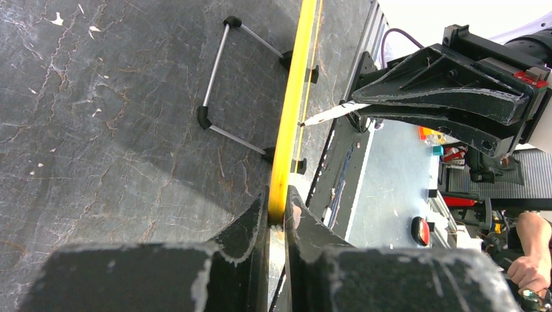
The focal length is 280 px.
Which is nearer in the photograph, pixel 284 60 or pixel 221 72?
pixel 221 72

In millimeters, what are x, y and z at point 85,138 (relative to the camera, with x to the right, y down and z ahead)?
(-161, -15, 231)

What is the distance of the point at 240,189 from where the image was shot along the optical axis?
343mm

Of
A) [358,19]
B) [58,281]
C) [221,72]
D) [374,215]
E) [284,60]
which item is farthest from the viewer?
[358,19]

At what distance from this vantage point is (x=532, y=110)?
19.3 centimetres

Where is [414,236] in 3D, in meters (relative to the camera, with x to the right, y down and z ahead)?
(0.348, 0.208, 0.727)

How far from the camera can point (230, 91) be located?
347 mm

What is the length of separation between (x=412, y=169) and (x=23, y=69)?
32.33 inches

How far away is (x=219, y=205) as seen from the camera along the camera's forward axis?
31.8cm

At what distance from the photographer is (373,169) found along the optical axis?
61.2 centimetres

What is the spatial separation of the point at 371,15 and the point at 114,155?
2.241 ft

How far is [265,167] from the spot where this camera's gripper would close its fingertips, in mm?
230

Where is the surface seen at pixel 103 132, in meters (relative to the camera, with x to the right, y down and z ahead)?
(-0.153, -0.021, 0.241)

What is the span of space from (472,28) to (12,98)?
92.0 centimetres

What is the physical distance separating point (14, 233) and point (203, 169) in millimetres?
157

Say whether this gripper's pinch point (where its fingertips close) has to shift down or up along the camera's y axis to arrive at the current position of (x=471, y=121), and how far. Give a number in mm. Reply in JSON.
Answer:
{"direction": "up", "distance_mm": 47}

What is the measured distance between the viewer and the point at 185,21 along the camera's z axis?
31.1 centimetres

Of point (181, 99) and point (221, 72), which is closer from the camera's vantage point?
point (181, 99)

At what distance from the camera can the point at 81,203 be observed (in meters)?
0.224

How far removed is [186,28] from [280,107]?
0.530 ft

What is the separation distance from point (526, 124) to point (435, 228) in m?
0.733

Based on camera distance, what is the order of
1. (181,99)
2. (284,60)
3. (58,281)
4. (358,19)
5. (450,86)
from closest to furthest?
(58,281) → (450,86) → (181,99) → (284,60) → (358,19)

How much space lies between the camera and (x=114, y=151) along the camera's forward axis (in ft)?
0.806

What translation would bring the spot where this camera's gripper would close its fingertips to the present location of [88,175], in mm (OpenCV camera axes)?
(-156, -3, 81)

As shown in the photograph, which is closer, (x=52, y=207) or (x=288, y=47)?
(x=52, y=207)

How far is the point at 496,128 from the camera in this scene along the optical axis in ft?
0.694

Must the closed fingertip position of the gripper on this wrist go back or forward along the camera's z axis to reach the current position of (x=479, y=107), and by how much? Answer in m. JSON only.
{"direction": "forward", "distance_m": 0.056}
